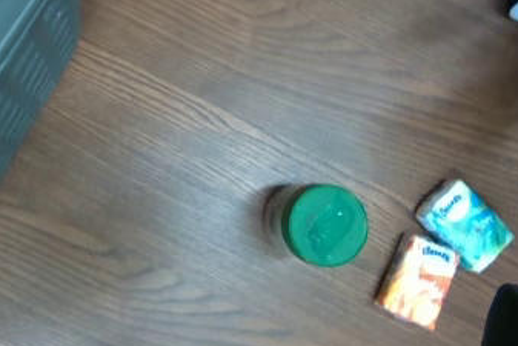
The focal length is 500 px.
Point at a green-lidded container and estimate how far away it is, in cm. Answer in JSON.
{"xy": [314, 212], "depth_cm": 39.5}
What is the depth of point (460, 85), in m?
0.51
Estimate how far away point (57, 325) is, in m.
0.45
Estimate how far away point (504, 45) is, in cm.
51.6
